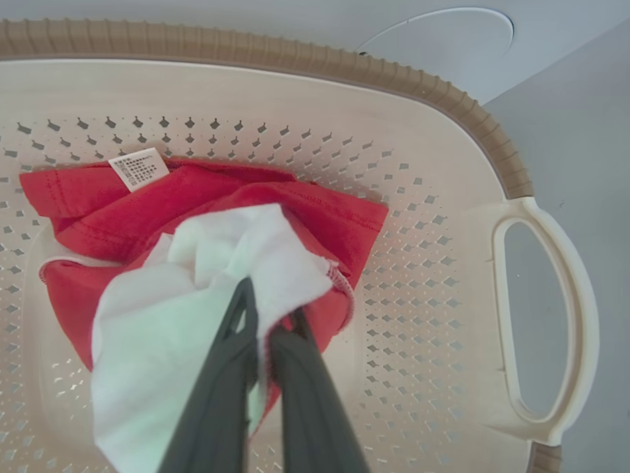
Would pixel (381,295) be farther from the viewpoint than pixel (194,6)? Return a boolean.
true

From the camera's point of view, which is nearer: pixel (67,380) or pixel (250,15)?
pixel (250,15)

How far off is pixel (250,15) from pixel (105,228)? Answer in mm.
145 millimetres

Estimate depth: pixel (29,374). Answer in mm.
200 millimetres

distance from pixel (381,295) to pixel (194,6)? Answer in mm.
192 millimetres

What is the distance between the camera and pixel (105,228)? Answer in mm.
188 millimetres

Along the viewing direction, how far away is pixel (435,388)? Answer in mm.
183 millimetres

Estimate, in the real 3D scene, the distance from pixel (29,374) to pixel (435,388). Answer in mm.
257 millimetres

